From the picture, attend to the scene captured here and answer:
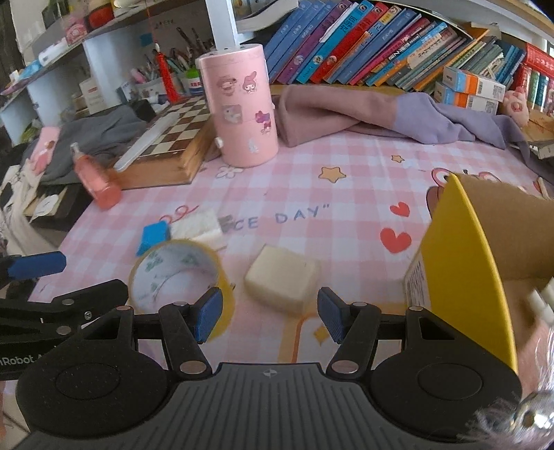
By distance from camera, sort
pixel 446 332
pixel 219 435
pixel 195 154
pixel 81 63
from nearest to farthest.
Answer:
pixel 219 435, pixel 446 332, pixel 195 154, pixel 81 63

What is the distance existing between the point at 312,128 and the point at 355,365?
361mm

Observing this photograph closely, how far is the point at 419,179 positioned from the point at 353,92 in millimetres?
177

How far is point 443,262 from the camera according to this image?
0.415 feet

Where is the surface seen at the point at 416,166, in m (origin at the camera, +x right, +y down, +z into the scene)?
(0.204, -0.089, 0.308)

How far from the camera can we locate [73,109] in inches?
26.90

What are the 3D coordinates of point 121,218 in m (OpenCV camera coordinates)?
(-0.201, -0.017, 0.313)

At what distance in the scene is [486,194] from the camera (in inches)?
4.73

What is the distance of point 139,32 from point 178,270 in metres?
0.803

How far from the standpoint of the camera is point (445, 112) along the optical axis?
1.086 feet

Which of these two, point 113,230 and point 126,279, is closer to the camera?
point 126,279

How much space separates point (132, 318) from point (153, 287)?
156 mm

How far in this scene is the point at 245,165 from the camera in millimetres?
342

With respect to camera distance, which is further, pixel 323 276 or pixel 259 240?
pixel 259 240

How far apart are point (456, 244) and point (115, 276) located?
305 millimetres

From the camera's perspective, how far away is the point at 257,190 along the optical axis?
30.9 cm

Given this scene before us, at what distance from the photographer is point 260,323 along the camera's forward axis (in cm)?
19.8

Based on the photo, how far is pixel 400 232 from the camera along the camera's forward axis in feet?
0.783

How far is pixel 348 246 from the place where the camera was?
9.33 inches

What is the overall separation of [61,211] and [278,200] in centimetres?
37.9

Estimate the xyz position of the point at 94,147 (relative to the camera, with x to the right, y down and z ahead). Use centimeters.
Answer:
(-30.7, -14.6, 36.4)

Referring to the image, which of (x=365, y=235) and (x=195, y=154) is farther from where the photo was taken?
(x=195, y=154)

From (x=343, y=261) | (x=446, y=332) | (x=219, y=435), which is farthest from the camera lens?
(x=343, y=261)
